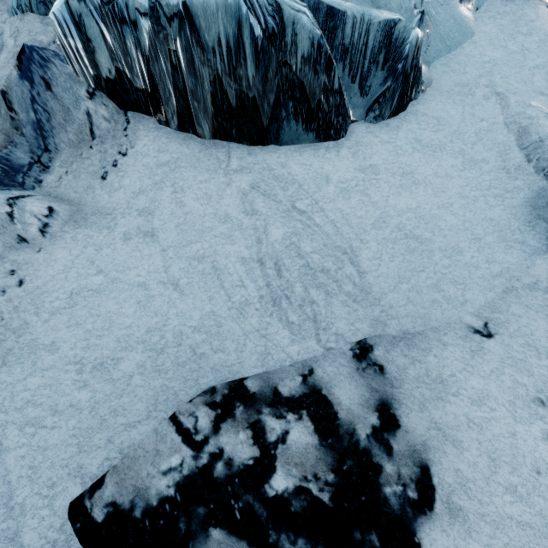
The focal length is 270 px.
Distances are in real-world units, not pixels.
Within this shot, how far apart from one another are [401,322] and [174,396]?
2444 millimetres

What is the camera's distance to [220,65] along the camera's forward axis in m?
2.92

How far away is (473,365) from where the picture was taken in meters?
2.77

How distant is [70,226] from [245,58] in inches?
104

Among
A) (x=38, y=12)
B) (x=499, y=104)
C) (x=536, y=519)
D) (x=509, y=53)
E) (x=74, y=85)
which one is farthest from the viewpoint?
(x=509, y=53)

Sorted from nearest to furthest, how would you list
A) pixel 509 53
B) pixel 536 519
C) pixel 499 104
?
pixel 536 519, pixel 499 104, pixel 509 53

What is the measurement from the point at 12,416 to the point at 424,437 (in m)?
3.54

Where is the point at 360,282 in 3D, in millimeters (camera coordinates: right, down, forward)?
(1004, 94, 3164)

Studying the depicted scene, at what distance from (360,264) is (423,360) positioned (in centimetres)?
120

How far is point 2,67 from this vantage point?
11.0ft

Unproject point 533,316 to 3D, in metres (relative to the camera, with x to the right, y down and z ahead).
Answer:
(2.86, 0.47, 3.01)

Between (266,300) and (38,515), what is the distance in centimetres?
249

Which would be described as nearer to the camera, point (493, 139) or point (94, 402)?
point (94, 402)

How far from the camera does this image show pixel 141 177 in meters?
3.33

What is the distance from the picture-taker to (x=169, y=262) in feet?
10.0

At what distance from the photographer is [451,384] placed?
268 cm

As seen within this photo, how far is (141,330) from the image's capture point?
2.71 meters

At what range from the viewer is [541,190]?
376cm

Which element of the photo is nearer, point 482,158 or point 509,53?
point 482,158

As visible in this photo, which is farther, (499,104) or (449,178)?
(499,104)

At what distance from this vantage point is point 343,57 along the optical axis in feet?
12.4

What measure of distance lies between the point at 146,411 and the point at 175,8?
376 cm

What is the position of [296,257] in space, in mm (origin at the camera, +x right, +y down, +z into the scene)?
(262, -192, 3158)
